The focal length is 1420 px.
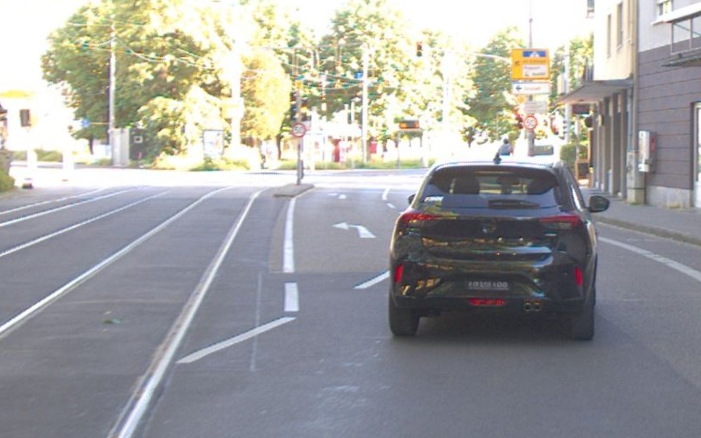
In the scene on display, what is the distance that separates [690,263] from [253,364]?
11.0m

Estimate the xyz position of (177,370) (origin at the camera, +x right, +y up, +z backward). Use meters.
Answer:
(-1.19, -1.01, -10.24)

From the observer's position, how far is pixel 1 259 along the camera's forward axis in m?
21.0

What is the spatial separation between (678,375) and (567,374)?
0.80 metres

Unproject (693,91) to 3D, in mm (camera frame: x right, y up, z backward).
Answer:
(8222, 2924, -33423)

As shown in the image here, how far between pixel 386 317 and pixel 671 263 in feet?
26.4

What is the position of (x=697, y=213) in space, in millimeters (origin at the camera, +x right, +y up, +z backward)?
(7764, 93, -31253)

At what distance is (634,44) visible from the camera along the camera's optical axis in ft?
128

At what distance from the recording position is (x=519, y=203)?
10.9 m

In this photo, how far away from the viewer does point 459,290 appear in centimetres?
1086

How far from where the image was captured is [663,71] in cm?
3613

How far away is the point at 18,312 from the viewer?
14088 millimetres

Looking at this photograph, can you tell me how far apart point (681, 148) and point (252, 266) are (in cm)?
1835

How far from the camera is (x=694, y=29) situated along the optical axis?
33.2 meters

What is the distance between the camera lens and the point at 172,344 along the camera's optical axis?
11661 mm

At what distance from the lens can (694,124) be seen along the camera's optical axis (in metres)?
33.4
